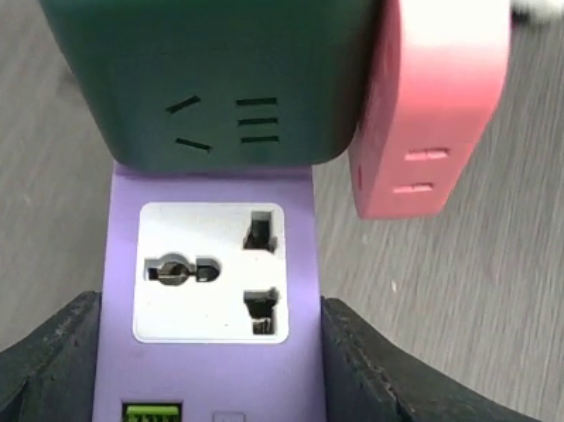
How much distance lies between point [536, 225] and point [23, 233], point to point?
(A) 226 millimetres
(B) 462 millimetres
(A)
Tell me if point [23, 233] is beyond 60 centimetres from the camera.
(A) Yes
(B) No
(B)
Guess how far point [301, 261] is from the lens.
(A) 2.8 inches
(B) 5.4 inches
(B)
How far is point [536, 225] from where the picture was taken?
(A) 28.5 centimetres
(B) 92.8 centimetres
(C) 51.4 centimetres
(A)
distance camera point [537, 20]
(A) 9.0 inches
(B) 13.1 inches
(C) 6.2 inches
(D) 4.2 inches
(B)
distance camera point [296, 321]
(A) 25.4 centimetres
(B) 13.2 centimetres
(B)
